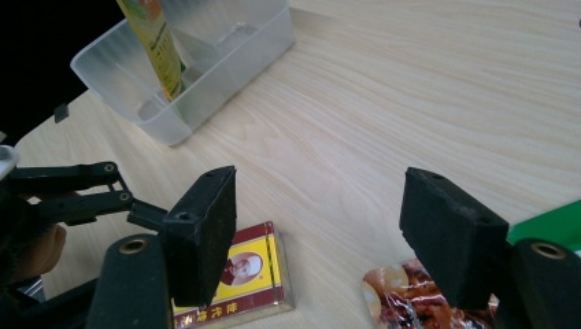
As the crow flies, the snack packet at <411, 294> to pixel <178, 84> is 0.300 meters.
As the crow flies, pixel <59, 265> to pixel <537, 51> is 0.490 meters.
As the crow flies, pixel <474, 247> to pixel <536, 200> is 0.172 meters.
As the crow flies, pixel <446, 233> to pixel <459, 263> is 0.008 meters.
Between pixel <536, 200> and pixel <474, 247>, the one that comes first in depth is pixel <474, 247>.
